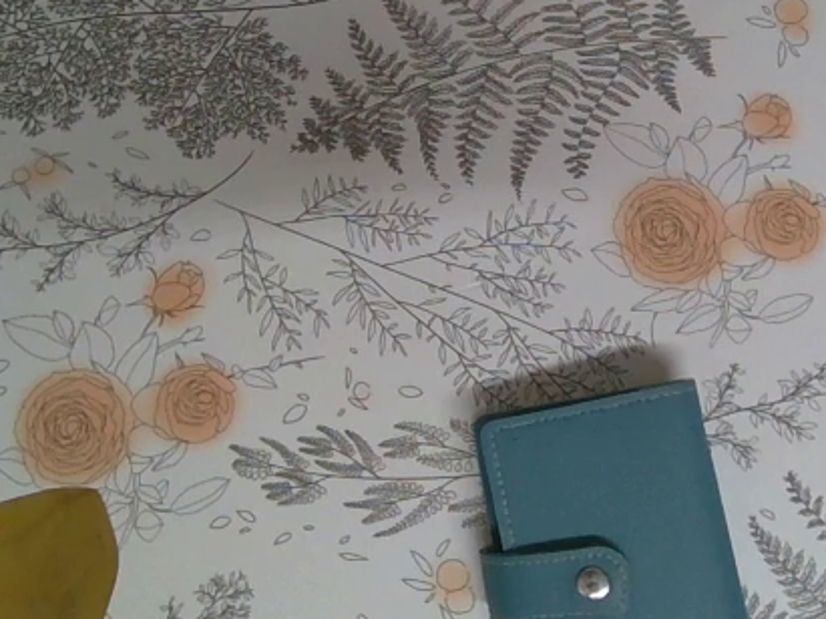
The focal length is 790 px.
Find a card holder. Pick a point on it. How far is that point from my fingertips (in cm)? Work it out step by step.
Where the fingertips would meet: pixel (500, 518), depth ~ 9.4 cm
Card holder: pixel (609, 571), depth ~ 23.4 cm
Forward = object depth - fingertip depth = 23.4 - 9.4 = 14.0 cm
Right of the fingertips ~ 3.6 cm
Down from the fingertips ~ 6.8 cm
Total distance = sqrt(forward**2 + right**2 + down**2) = sqrt(14.0**2 + 3.6**2 + 6.8**2) = 16.0 cm
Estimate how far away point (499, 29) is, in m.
0.293
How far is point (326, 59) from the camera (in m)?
0.289
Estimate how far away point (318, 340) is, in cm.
27.1
